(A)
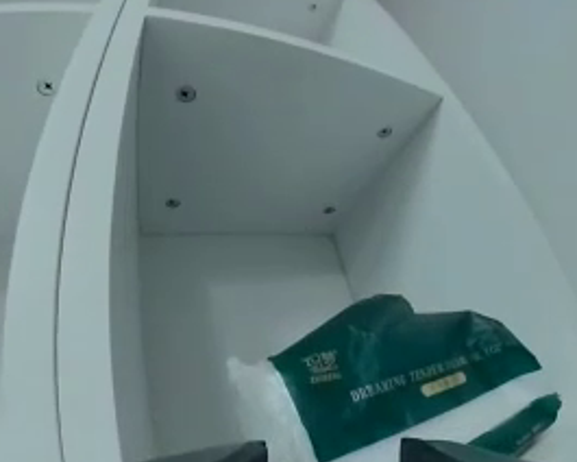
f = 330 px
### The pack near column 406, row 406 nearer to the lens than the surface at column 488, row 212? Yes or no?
yes

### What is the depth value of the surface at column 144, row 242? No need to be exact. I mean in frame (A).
36 centimetres

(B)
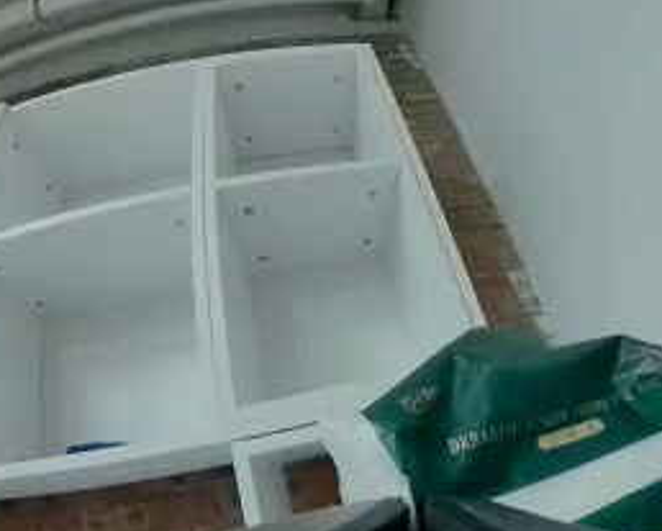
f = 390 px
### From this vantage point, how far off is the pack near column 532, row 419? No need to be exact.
11 centimetres

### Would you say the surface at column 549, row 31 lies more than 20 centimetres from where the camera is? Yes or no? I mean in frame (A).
yes

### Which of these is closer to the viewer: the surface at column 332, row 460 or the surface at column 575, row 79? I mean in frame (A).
the surface at column 332, row 460

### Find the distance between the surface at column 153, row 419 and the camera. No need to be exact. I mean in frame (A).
26 centimetres

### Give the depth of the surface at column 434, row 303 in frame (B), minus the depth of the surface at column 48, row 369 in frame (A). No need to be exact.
42 centimetres

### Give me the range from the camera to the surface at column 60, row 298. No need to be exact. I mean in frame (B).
64 centimetres

